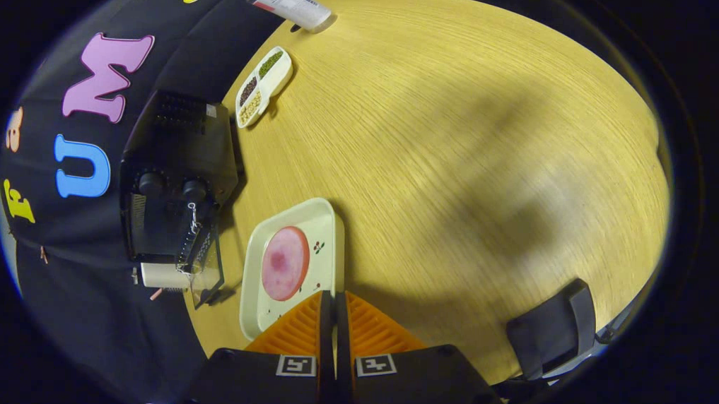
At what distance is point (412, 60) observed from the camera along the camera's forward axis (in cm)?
17.1

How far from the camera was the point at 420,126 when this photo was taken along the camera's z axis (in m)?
0.168

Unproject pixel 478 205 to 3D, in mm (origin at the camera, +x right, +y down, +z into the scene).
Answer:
(79, 2, 139)

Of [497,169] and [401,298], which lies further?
[401,298]

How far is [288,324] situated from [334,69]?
0.284 m

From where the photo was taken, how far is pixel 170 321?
567mm

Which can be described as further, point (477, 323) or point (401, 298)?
point (401, 298)

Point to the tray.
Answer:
(325,218)

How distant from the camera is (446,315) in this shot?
13.8cm

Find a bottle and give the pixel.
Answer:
(287, 3)

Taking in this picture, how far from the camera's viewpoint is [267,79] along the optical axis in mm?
301

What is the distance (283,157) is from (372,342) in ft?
0.816

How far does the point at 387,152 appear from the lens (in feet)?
0.605

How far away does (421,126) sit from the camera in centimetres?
16.8

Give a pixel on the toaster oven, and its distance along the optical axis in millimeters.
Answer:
[177, 180], 235 millimeters

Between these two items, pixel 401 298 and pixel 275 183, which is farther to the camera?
pixel 275 183

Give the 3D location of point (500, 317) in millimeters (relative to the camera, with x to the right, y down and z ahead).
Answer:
(98, 87, 114)

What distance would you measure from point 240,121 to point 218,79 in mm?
405

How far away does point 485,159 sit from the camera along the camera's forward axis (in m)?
0.138

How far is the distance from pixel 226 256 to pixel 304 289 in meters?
0.258
